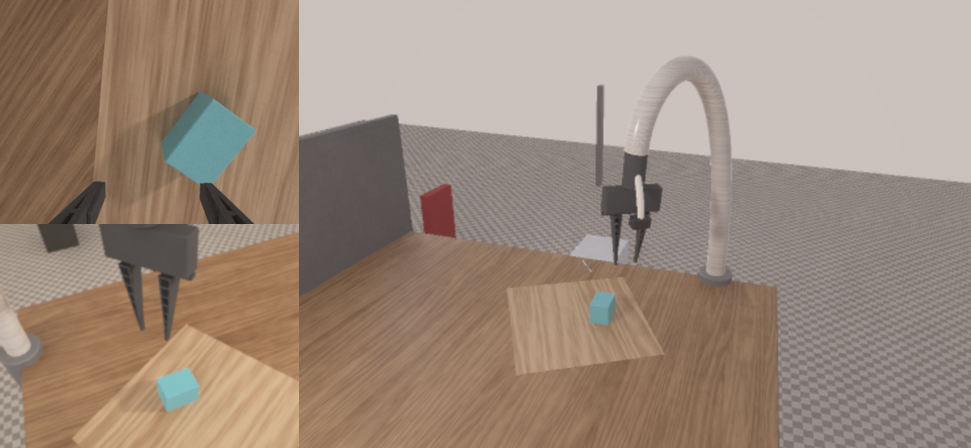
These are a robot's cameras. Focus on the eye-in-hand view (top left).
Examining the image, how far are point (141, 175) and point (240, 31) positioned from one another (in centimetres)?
16.1

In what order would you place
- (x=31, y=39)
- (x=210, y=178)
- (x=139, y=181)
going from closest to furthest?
1. (x=210, y=178)
2. (x=31, y=39)
3. (x=139, y=181)

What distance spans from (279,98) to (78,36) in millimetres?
190

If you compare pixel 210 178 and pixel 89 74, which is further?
pixel 89 74

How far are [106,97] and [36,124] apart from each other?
2.74 inches

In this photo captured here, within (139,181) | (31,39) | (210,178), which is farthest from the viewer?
(139,181)

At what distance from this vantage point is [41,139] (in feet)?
0.820

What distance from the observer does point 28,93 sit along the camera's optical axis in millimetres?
241

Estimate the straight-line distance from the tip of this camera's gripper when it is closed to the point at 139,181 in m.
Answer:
0.147

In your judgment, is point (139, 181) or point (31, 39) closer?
point (31, 39)

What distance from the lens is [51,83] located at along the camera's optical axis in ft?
0.787

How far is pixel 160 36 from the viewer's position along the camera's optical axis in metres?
0.233

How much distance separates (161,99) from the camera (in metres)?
0.244

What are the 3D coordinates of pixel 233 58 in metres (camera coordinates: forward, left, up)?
(0.238, -0.075, 0.048)

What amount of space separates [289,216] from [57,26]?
28.9cm

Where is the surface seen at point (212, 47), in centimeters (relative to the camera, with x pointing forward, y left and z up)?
(23.6, -5.6, 5.7)

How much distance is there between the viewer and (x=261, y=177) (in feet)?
0.857

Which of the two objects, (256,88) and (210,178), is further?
(256,88)

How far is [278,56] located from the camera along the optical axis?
0.239 m

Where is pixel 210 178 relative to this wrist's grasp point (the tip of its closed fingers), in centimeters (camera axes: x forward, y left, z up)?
(9.3, -4.6, -1.9)

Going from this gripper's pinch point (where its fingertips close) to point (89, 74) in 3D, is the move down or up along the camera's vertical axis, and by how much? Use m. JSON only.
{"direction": "up", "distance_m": 0.068}

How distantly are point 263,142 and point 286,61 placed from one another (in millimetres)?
77

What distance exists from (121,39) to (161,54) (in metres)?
0.038

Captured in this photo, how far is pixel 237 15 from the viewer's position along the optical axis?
231 millimetres

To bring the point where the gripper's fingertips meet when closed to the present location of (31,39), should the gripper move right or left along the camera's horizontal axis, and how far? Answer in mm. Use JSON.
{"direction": "left", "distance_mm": 104}

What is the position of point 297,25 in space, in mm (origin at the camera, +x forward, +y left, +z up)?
(234, -130, 76)

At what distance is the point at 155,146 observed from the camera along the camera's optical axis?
253 mm
